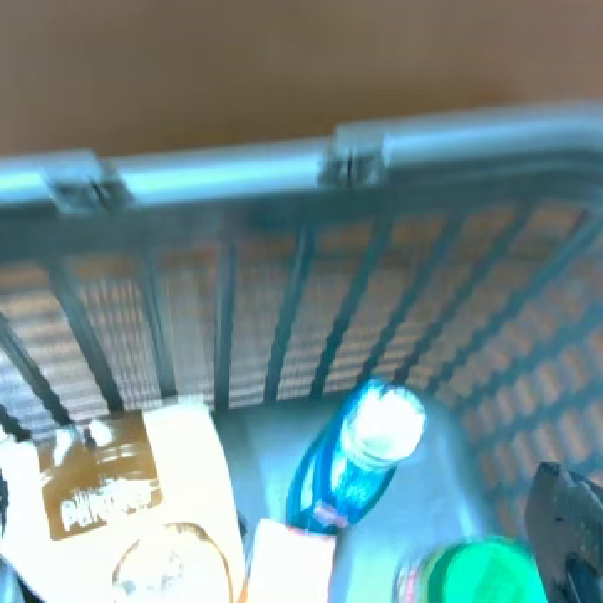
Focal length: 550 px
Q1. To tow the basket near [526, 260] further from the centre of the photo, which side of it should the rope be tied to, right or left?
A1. Right

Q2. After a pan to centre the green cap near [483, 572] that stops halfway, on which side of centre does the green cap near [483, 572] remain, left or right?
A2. Right

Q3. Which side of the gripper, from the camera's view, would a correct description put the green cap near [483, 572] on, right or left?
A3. Right

